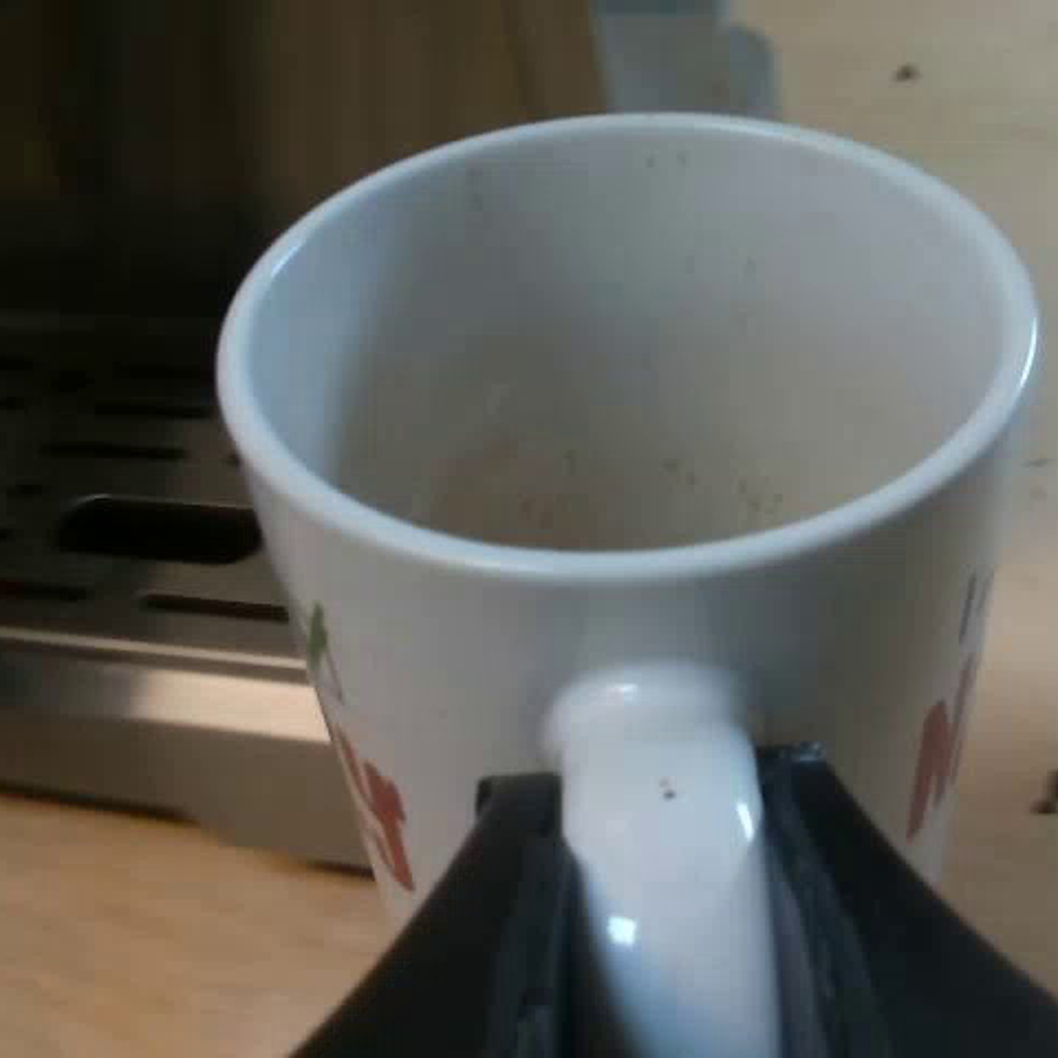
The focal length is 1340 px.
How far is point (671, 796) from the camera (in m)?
0.106
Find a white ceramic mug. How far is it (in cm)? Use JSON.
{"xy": [583, 640], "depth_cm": 11.8}
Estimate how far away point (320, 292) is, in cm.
15.3
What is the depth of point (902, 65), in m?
0.556
